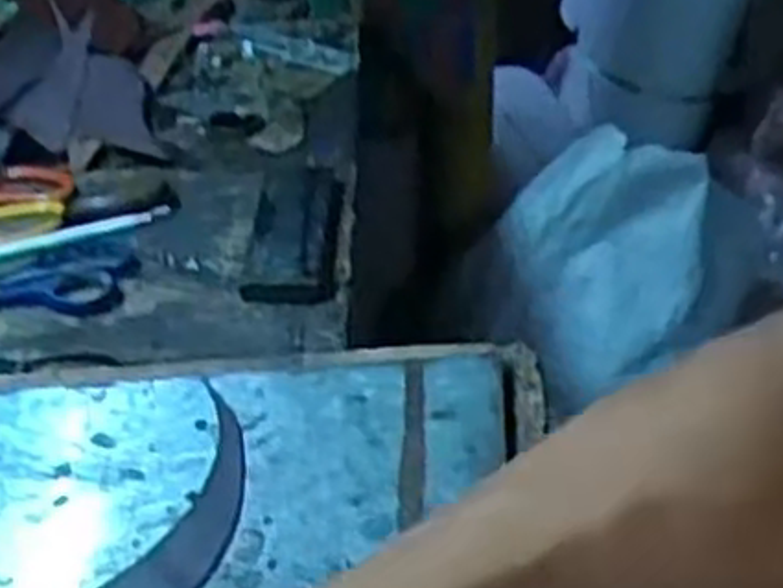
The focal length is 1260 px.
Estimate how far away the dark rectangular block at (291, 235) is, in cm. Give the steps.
Opposite edges: (291, 167), (291, 304)
Actual span ≈ 9.3 cm
Apparent span = 304 - 167 = 137 px
Distance from the camera = focal length * actual span / apparent span = 1260 * 9.3 / 137 = 85.5 cm
